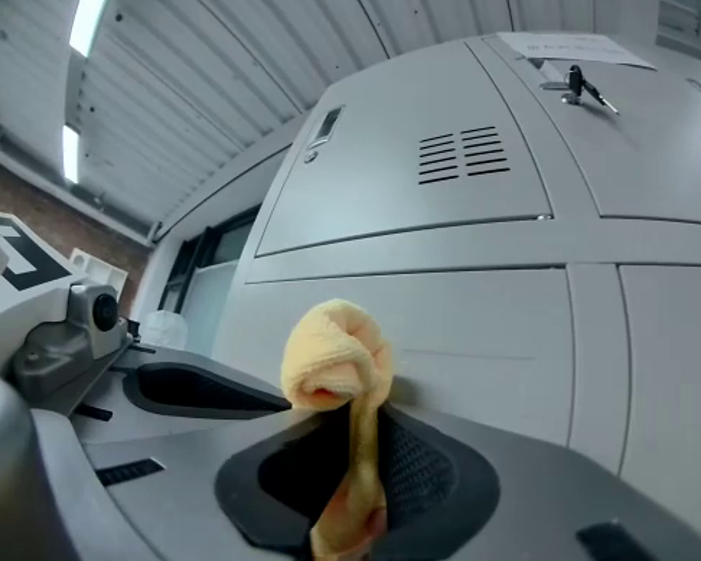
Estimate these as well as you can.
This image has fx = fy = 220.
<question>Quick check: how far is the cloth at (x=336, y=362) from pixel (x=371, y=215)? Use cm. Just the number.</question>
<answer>12.1</answer>
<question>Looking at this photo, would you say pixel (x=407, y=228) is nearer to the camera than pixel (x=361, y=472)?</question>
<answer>No</answer>
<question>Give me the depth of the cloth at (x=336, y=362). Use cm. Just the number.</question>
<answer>8.1</answer>
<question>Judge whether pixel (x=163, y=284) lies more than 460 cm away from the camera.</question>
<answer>No</answer>
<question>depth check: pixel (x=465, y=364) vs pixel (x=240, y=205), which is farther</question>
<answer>pixel (x=240, y=205)</answer>
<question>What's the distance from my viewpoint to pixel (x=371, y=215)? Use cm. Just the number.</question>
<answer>16.6</answer>
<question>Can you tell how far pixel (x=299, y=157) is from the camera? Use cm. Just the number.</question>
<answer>28.6</answer>
